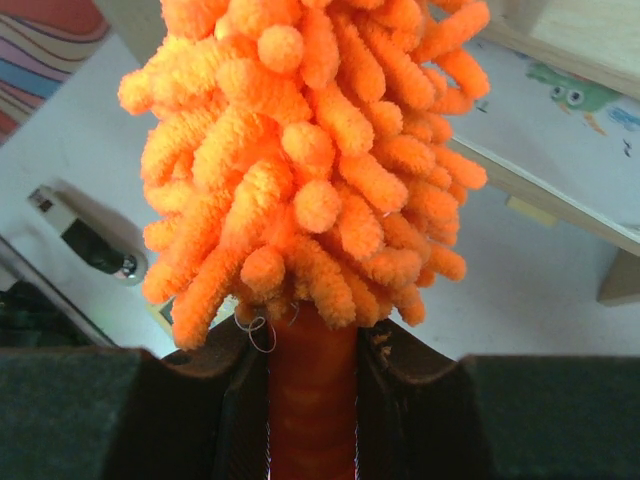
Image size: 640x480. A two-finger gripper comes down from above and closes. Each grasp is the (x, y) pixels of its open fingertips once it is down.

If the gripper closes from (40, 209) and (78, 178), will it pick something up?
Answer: No

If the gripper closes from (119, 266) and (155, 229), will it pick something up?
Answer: No

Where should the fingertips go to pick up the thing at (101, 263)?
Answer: [[65, 250], [105, 215]]

